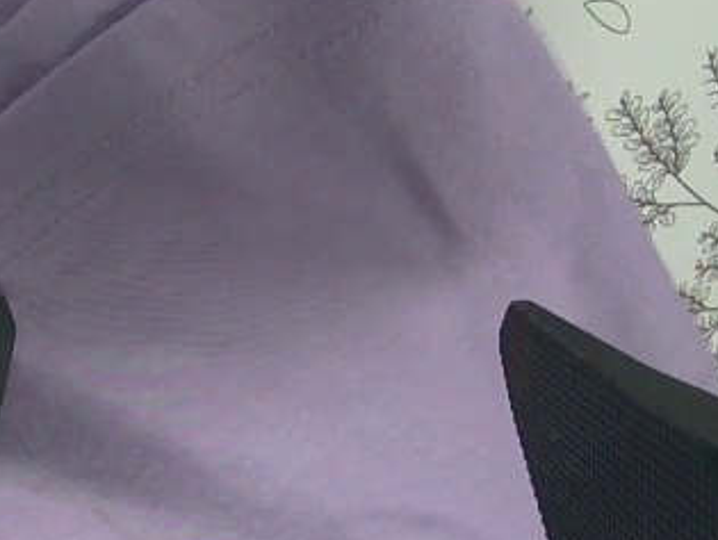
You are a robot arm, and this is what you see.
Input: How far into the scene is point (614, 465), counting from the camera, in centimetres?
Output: 10.8
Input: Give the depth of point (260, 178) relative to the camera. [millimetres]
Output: 144
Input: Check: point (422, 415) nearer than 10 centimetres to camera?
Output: no
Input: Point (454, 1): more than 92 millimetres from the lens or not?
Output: yes
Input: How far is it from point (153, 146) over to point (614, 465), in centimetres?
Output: 7.8
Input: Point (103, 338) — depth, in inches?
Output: 5.9
